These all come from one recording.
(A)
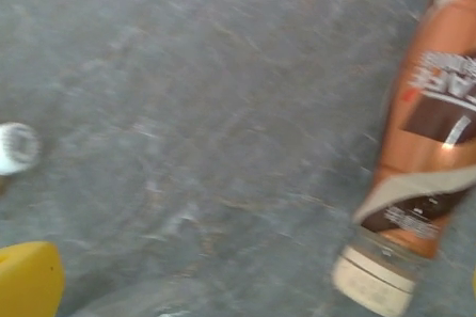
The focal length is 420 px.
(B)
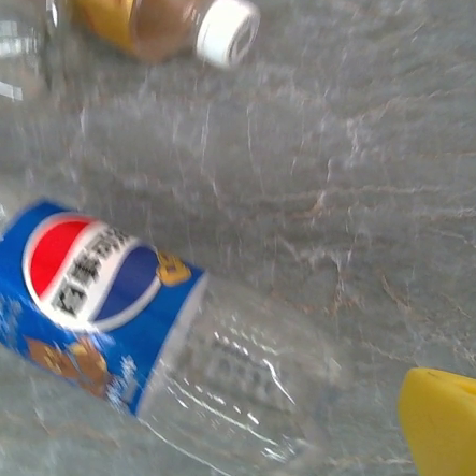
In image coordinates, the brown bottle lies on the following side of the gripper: left.
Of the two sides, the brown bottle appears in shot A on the right.
